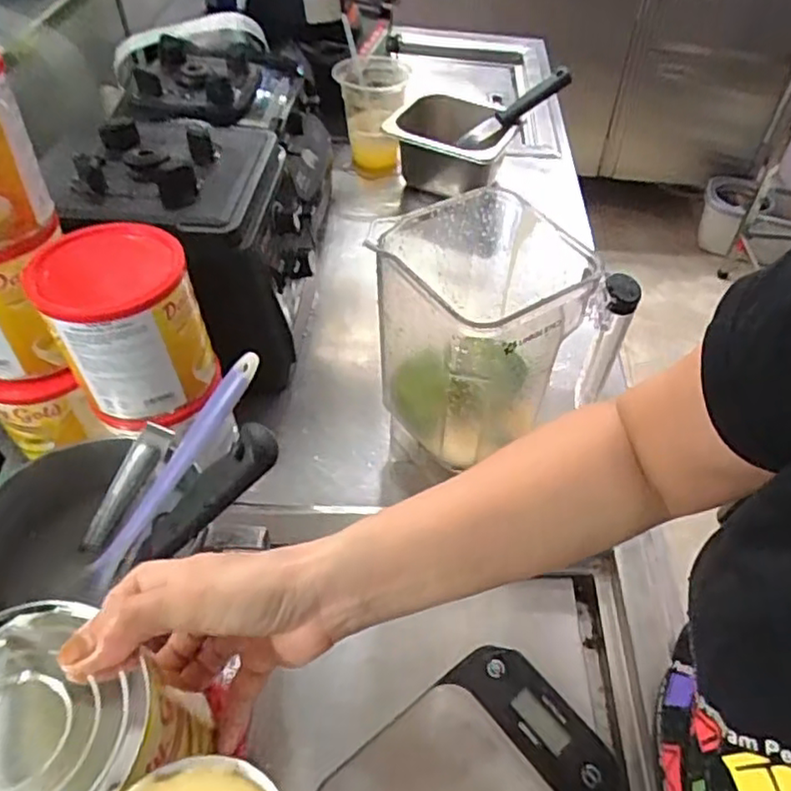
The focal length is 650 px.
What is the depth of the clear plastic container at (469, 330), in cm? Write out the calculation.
Edge pixels: (471, 190), (469, 467)
True size ≈ 23.2 cm
Size in pixels = √((471 - 469)² + (467 - 190)²) = 277 px
Depth = focal length · true size / size in pixels = 650 · 23.2 / 277 = 54.4 cm
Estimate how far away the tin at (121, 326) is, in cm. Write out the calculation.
Edge pixels: (77, 229), (188, 419)
True size ≈ 16.6 cm
Size in pixels = √((188 - 77)² + (419 - 229)²) = 220 px
Depth = focal length · true size / size in pixels = 650 · 16.6 / 220 = 49.0 cm
